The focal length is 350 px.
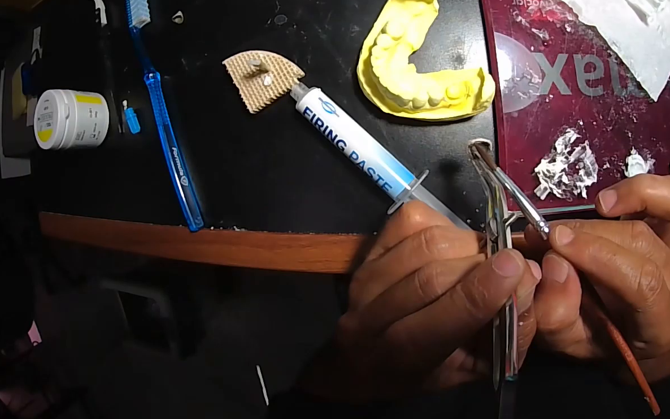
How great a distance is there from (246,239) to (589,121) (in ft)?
0.71

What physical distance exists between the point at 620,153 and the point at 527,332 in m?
0.13

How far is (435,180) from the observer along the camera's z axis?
186 mm

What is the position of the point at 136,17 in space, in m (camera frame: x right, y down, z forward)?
(-0.148, -0.131, 0.191)

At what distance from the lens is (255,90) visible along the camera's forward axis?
18.7 centimetres

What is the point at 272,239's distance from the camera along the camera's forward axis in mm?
209

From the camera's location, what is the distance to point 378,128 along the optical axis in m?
0.19

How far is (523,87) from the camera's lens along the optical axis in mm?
157

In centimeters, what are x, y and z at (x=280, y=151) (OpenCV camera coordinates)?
(-3.2, -3.3, 19.9)

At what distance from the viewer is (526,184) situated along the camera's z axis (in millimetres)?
168

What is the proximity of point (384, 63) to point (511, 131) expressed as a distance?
0.08m

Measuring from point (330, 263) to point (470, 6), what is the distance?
0.566ft

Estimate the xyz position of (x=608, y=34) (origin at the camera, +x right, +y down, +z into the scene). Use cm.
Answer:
(15.7, -9.8, 13.4)

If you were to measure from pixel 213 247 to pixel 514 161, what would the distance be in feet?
0.62

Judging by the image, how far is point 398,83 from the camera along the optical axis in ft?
0.56

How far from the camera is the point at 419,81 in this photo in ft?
0.57

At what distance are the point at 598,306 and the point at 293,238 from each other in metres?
0.17

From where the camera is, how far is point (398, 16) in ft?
0.54
